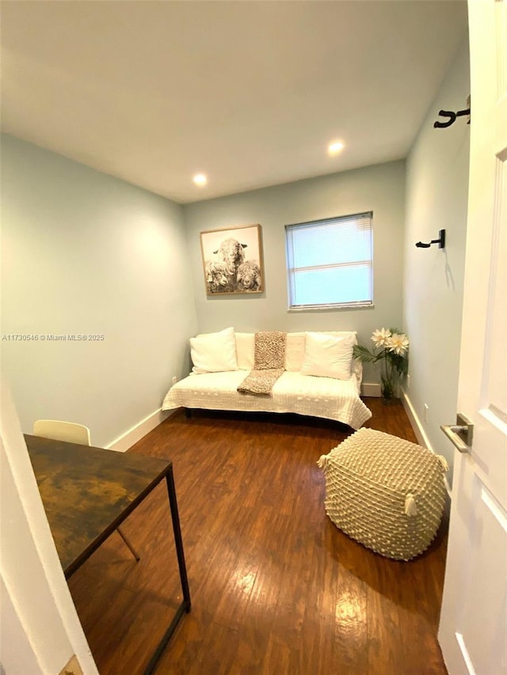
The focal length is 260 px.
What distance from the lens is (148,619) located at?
1.17 metres

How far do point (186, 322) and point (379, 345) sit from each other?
2282mm

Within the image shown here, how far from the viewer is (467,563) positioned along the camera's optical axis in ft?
2.64

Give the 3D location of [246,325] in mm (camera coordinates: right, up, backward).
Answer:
(-87, 154, -3420)

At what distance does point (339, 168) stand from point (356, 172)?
198 mm

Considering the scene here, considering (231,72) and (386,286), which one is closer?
(231,72)

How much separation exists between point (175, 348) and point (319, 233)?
216 centimetres

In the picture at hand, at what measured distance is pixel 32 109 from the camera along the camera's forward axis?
1.50 metres

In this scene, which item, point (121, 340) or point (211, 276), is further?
point (211, 276)

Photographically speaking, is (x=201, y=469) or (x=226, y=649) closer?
(x=226, y=649)

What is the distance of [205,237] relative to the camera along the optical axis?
3318 mm

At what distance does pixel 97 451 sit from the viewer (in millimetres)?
1195

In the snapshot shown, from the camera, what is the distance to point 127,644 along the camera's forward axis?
42.7 inches

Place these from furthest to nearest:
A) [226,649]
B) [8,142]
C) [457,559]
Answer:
[8,142], [226,649], [457,559]

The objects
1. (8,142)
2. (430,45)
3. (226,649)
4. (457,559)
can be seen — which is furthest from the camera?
(8,142)

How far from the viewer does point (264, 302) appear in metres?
3.29

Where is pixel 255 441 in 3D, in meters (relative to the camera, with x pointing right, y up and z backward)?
(0.02, -0.97, -2.47)

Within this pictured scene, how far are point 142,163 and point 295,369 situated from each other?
2.46 metres

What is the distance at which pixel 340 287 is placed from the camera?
3.07 metres

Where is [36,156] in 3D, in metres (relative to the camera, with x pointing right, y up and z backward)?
(-1.49, 1.25, -1.82)

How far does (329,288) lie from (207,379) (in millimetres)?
1750

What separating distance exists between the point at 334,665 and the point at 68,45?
2.74 meters

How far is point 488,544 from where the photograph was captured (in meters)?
0.70
